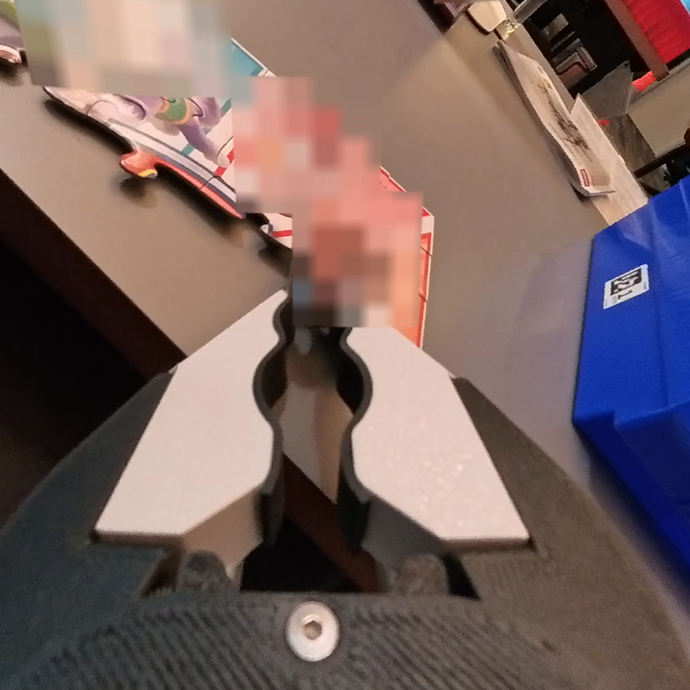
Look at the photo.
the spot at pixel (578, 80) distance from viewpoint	70.1 inches
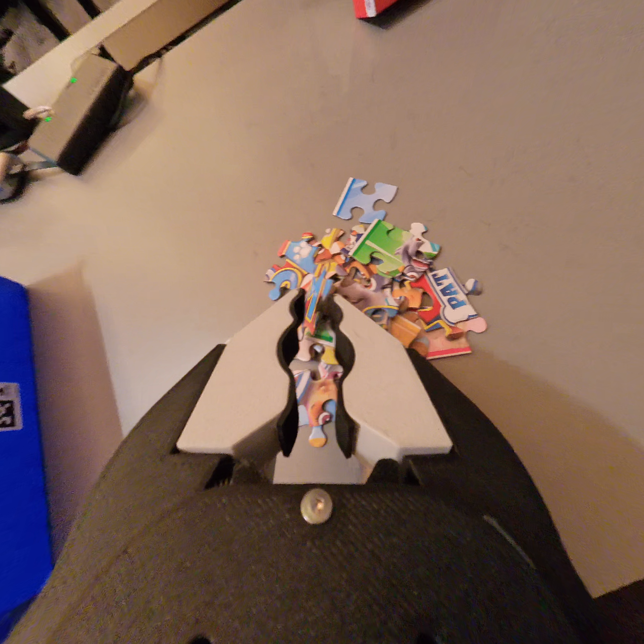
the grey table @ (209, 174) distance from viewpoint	10.1 inches
